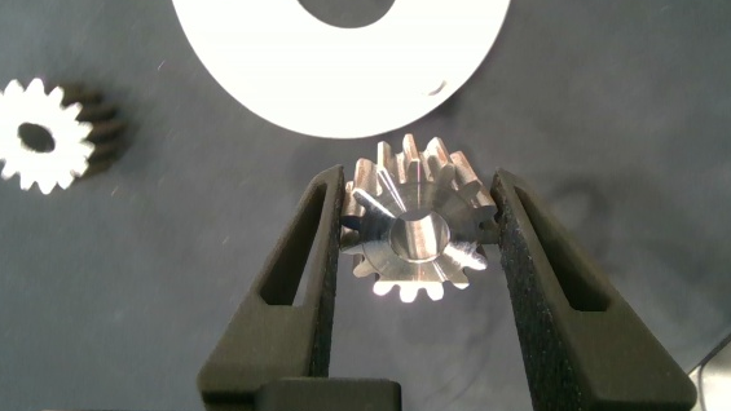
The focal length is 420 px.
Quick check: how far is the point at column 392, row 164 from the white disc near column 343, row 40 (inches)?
About 3.3 inches, straight-line.

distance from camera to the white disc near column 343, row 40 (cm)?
Estimated at 17.1 centimeters.

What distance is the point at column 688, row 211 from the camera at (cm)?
Close to 20.3 centimeters.

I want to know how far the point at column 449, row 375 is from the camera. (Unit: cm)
It's roughly 22.9 centimeters from the lens.

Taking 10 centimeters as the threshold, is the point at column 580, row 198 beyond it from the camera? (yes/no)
Yes

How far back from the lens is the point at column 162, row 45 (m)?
I'd estimate 0.177 meters.

